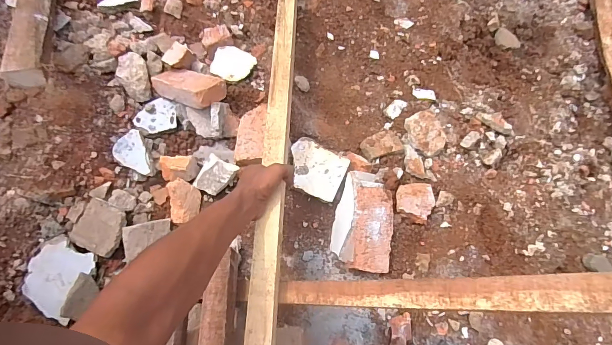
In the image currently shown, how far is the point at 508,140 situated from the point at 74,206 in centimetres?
101.3

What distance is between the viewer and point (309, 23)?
0.93m

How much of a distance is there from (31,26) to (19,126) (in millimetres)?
207

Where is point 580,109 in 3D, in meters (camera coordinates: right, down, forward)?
(0.792, -0.182, 1.046)

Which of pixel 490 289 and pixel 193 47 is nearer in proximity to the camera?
pixel 490 289

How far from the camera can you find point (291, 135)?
798 mm

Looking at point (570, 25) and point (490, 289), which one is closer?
point (490, 289)

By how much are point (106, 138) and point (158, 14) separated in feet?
1.12

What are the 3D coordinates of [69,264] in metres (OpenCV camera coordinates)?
(-0.483, 0.188, 0.742)

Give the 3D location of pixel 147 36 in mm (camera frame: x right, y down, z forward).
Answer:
(-380, -324, 868)

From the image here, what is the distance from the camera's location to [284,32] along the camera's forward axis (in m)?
0.77

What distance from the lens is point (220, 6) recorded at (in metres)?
0.93

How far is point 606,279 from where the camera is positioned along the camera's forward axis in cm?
32.9

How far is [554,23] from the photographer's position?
115.3 centimetres

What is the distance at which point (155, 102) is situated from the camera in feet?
2.73

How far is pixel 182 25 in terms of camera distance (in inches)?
35.27

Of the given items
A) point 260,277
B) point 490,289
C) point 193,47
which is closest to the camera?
point 490,289

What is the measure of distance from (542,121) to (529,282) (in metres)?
0.82

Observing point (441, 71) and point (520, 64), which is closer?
point (441, 71)

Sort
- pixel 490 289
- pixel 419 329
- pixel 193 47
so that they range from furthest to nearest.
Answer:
pixel 193 47 > pixel 419 329 > pixel 490 289

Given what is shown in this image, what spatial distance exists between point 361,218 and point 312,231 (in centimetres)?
12.7

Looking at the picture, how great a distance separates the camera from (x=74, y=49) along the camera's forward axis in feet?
2.67

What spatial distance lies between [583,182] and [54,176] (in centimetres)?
122.2
